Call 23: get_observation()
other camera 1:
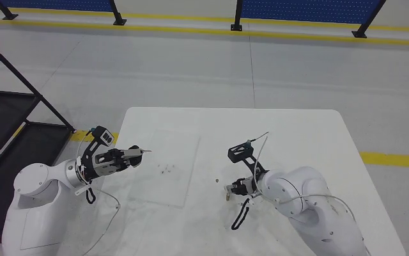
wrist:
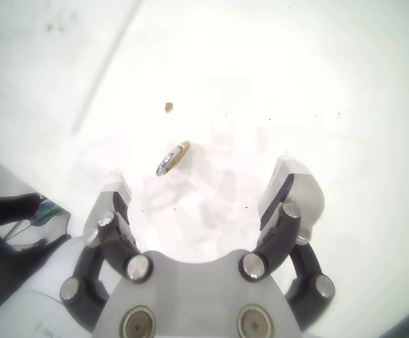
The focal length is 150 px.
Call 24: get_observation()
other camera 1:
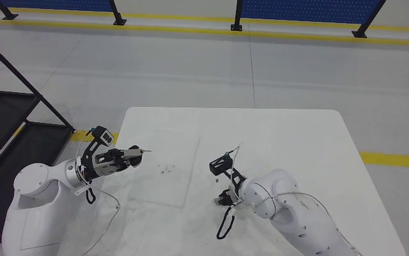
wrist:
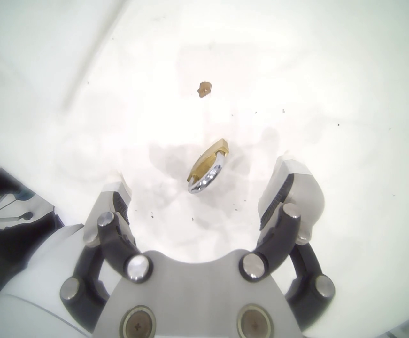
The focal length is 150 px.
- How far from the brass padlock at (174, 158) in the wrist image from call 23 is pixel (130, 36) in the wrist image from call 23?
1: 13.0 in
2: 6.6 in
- 2
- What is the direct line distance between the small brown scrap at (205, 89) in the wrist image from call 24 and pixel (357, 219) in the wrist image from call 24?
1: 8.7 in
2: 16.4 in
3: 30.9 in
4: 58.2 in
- 1
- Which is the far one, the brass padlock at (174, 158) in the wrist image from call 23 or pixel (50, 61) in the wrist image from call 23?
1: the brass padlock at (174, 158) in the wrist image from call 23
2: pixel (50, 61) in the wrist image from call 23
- 2
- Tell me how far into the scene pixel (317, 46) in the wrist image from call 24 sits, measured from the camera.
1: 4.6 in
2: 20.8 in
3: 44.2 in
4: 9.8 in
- 1
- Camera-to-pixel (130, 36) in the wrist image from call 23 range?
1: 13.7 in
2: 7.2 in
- 2
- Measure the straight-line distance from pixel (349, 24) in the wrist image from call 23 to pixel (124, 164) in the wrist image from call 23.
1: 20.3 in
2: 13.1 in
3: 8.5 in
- 2
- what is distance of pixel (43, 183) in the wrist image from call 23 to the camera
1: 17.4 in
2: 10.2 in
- 2
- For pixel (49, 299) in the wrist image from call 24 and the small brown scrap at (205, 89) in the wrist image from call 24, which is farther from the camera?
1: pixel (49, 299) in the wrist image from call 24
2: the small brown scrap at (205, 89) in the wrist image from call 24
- 1
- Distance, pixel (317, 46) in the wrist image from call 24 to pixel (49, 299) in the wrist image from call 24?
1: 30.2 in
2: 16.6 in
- 2
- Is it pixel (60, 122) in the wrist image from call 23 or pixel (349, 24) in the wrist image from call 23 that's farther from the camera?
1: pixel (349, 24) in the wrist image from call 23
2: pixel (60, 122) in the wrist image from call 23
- 2
